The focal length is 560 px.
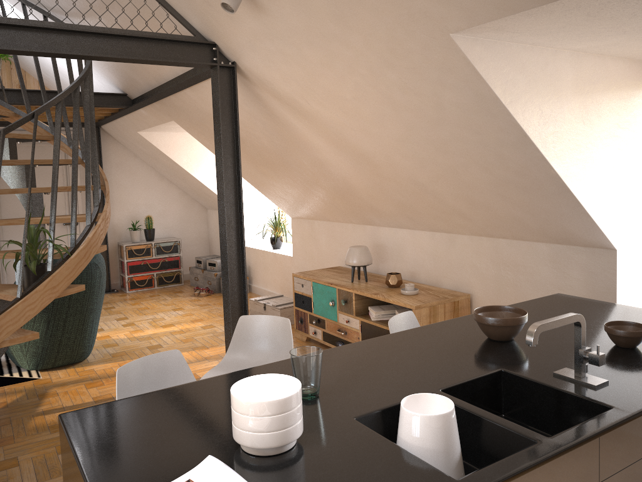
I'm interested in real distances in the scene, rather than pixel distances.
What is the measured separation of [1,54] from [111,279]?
3.29 metres

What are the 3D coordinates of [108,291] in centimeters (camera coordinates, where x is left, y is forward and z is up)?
(305, 796, -106)

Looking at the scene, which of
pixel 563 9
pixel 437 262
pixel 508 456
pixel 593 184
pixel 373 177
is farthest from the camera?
pixel 437 262

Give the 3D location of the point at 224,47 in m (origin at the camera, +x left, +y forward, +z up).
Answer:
(0.65, 3.73, 1.14)

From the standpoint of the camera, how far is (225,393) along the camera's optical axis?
176cm

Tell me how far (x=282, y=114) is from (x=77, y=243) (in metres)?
1.73

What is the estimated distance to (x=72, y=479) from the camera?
57.8 inches

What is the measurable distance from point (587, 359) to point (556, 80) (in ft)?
5.55

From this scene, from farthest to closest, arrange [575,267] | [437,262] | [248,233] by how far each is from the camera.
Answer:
[248,233] > [437,262] > [575,267]

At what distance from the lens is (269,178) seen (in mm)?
5700

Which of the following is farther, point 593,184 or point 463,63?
point 593,184

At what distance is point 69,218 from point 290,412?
3.39 meters

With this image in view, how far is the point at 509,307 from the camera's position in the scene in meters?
2.29

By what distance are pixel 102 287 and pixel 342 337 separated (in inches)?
86.3

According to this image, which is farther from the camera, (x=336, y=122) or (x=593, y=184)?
(x=336, y=122)

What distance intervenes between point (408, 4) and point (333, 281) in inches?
115

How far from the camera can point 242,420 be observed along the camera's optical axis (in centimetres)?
135

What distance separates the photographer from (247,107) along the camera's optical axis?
4.39 meters

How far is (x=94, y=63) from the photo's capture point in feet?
18.1

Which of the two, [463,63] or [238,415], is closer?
[238,415]

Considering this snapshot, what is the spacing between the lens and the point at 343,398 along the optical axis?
1.69 m

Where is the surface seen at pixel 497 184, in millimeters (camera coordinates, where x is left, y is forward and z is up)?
(-1070, 3368, 197)

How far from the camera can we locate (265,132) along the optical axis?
184 inches
